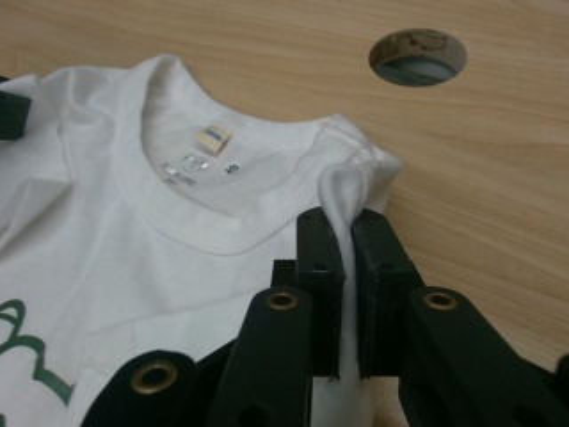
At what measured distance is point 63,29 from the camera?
0.281 metres

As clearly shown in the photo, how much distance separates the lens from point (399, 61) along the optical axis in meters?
0.207

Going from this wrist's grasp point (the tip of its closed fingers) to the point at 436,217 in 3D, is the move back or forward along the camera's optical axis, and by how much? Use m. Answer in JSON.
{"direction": "forward", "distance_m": 0.033}

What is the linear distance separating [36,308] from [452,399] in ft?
0.497

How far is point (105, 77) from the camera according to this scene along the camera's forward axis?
23.0 cm

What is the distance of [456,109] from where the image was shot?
173 mm

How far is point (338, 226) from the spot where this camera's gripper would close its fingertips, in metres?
0.013

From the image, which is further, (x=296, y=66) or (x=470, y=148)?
(x=296, y=66)

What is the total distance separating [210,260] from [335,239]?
0.068 meters

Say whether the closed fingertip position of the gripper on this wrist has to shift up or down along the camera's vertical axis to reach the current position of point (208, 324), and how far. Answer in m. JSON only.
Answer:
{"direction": "down", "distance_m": 0.028}

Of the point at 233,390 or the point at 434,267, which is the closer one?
the point at 233,390

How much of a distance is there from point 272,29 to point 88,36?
0.132 m

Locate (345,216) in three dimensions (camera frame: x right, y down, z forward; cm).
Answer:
(1.7, 0.1, 10.3)

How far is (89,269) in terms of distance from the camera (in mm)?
157

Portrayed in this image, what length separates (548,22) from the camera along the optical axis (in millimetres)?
194

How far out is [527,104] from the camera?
0.167 m

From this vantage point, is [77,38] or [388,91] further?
[77,38]

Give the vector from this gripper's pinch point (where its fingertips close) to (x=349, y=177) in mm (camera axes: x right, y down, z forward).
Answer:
(5, -17, 5)

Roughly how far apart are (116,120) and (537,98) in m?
0.207

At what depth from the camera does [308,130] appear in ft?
0.587

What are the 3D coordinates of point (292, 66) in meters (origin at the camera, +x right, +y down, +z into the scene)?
(0.005, -0.080, 0.212)

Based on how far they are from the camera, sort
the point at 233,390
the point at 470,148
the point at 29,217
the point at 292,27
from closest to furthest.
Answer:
the point at 233,390, the point at 470,148, the point at 29,217, the point at 292,27

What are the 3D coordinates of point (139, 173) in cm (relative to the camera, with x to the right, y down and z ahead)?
(-6.7, -1.9, 18.3)

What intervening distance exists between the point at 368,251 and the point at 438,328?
0.024m

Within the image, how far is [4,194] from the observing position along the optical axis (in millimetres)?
194

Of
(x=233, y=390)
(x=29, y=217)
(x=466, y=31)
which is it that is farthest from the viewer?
(x=466, y=31)

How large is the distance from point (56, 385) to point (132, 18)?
0.244 meters
